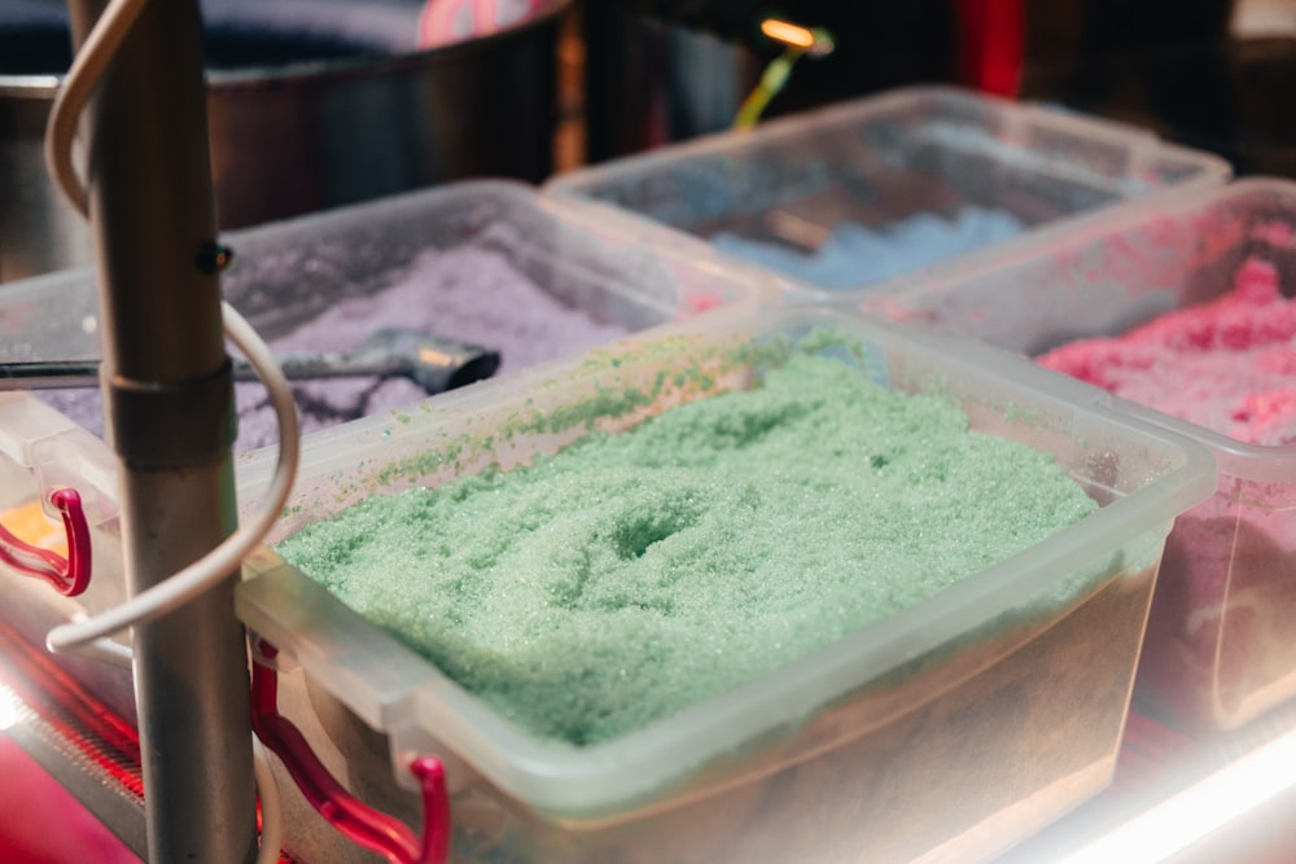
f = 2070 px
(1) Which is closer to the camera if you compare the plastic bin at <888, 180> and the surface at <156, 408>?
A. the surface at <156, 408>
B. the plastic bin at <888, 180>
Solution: A. the surface at <156, 408>
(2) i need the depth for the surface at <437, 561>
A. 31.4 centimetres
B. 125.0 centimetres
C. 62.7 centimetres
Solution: C. 62.7 centimetres
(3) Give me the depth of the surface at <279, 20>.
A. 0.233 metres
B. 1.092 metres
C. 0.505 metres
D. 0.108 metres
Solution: B. 1.092 metres
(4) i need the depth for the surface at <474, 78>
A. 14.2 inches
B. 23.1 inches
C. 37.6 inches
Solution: C. 37.6 inches
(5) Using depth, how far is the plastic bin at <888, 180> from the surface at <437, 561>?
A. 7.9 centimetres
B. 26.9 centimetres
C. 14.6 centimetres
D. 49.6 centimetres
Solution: D. 49.6 centimetres
